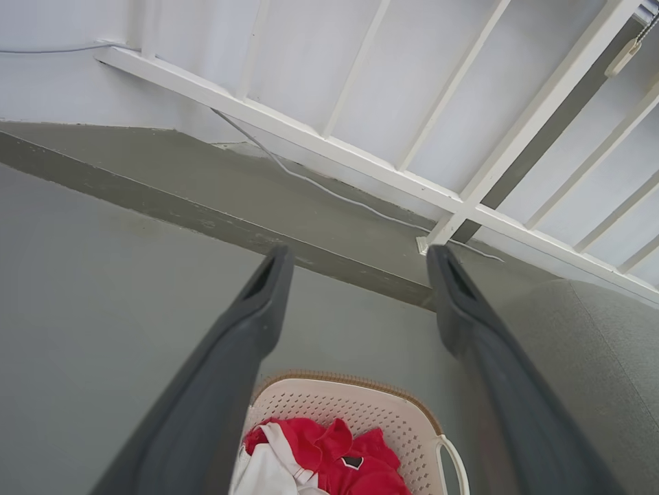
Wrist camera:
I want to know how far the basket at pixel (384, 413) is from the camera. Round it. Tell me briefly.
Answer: Looks like 52 centimetres.
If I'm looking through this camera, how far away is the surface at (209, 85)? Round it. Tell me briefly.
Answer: Estimated at 70 centimetres.
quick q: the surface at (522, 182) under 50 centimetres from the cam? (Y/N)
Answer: N
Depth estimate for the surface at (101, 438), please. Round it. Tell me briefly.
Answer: The surface at (101, 438) sits about 44 centimetres away.
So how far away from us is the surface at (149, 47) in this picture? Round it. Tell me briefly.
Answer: About 65 centimetres from the camera.
